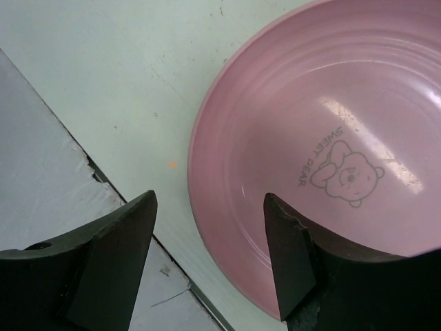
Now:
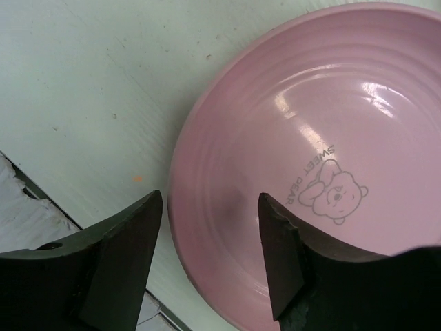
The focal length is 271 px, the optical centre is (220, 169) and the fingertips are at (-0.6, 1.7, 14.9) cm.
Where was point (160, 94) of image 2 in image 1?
[188, 94]
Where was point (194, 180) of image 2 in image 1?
[213, 163]
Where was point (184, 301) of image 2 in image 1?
[210, 279]
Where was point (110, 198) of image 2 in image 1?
[151, 181]
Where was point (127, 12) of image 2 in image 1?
[165, 36]
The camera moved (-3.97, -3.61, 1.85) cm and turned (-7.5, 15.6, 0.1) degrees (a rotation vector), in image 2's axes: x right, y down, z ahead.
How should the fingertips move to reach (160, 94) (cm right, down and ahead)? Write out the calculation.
Same point in image 1: (188, 94)
Lens distortion: small
With the camera's turn undone = (188, 94) rotated by (7.5, -15.6, -0.1) degrees = (105, 47)
Parallax in x = 105 - 160 = -55 px
Pixels from centre = 105 - 220 = -115 px
Depth = (focal length * move right - pixels from centre * move ahead) / parallax = (271 * (-3.97) - (-115) * 1.85) / (-55) = (-1075.87 - (-212.75)) / (-55) = -863.12 / (-55) = 15.7 cm
Right of the camera = (x - centre x) * depth / focal length = (160 - 220) * 15.7 / 271 = -3.5 cm
Down from the camera = (y - centre y) * depth / focal length = (94 - 169) * 15.7 / 271 = -4.3 cm
Offset = (right, down, depth) - fingertips = (-3.5, -4.3, 15.7) - (-0.6, 1.7, 14.9) = (-2.9, -6.0, 0.8) cm
Between the fingers? no
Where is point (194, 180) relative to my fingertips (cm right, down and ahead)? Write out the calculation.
Same point in image 1: (213, 163)
Lens distortion: small
With the camera's turn undone = (213, 163) rotated by (7.5, -15.6, -0.1) degrees = (136, 126)
Parallax in x = 136 - 194 = -58 px
Pixels from centre = 136 - 220 = -84 px
Depth = (focal length * move right - pixels from centre * move ahead) / parallax = (271 * (-3.97) - (-84) * 1.85) / (-58) = (-1075.87 - (-155.4)) / (-58) = -920.47 / (-58) = 15.9 cm
Right of the camera = (x - centre x) * depth / focal length = (194 - 220) * 15.9 / 271 = -1.5 cm
Down from the camera = (y - centre y) * depth / focal length = (180 - 169) * 15.9 / 271 = 0.6 cm
Offset = (right, down, depth) - fingertips = (-1.5, 0.6, 15.9) - (-0.6, 1.7, 14.9) = (-0.9, -1.1, 1.0) cm
Between the fingers? maybe
